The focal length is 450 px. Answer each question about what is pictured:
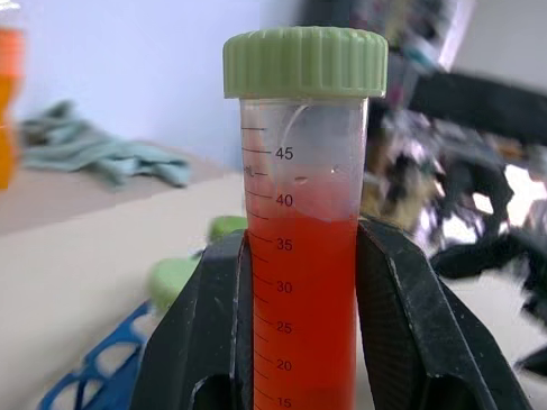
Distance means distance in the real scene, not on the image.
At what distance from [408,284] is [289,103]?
38 mm

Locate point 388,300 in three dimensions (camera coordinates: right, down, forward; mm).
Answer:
(18, 15, 71)

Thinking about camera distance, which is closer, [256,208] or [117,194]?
[256,208]

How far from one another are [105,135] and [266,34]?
62.7 cm

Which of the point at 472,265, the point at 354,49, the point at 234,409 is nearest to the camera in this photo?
the point at 234,409

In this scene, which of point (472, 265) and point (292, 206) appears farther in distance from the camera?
point (472, 265)

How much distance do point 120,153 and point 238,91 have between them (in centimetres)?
59.8

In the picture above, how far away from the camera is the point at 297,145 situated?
82 mm

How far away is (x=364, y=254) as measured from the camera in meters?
0.090

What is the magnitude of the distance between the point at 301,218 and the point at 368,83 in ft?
0.093

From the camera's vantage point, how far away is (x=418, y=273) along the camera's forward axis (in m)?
0.072

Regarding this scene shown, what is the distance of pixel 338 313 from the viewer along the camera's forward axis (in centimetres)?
9.4

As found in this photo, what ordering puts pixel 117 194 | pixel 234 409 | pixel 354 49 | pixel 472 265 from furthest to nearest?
pixel 117 194 → pixel 472 265 → pixel 354 49 → pixel 234 409

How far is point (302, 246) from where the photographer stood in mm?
88

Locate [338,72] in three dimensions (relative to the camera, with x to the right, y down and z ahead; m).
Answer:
(0.012, -0.024, 0.079)

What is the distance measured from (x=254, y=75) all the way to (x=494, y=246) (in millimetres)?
238

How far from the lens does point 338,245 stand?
3.53 inches

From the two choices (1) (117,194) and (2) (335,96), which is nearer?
(2) (335,96)

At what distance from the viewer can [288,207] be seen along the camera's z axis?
8.6cm

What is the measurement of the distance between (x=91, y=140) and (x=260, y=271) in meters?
0.606

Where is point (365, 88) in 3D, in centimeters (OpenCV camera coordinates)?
(1.7, -2.2, 8.2)

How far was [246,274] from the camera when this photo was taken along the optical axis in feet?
0.276

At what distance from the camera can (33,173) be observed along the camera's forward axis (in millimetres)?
561
